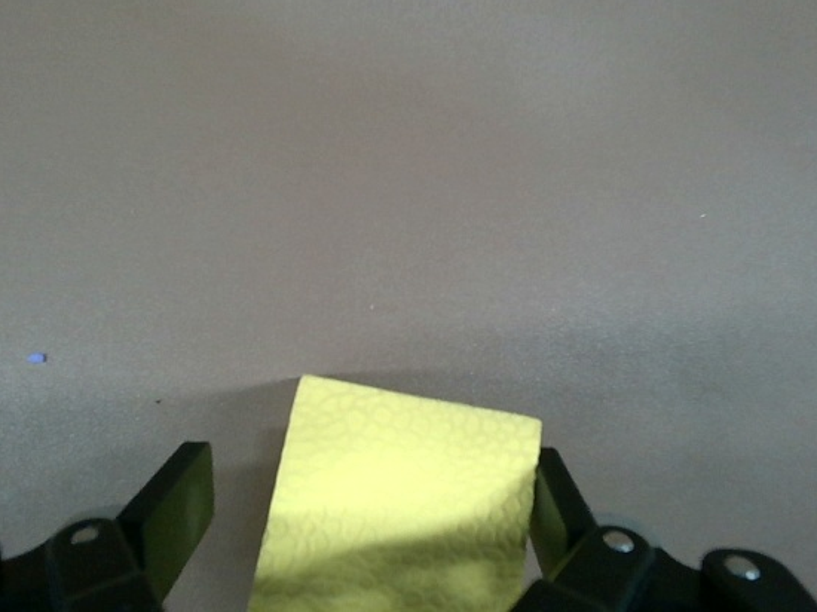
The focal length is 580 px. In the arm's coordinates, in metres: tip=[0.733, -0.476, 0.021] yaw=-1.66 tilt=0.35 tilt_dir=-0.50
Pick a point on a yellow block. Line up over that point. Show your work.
Yellow block: pixel (401, 495)
Spot straight below the gripper: (369, 479)
Gap right in the picture ~ 0.004 m
Gap up in the picture ~ 0.001 m
Picture right, in the arm's axes = (cos(yaw), sin(yaw)) = (cos(-1.66), sin(-1.66)) = (-0.089, -0.996)
Picture up, in the arm's axes = (-sin(yaw), cos(yaw)) = (0.996, -0.089)
Move = gap right * picture right + gap up * picture up = 0.004 * (-0.089, -0.996) + 0.001 * (0.996, -0.089) = (0.001, -0.004) m
Goal = tip + move = (0.733, -0.476) + (0.001, -0.004) = (0.734, -0.480) m
Length of the move = sqrt(0.001**2 + (-0.004)**2) = 0.004 m
Lined up before moving (within 0.02 m)? 0.004 < 0.02, so yes
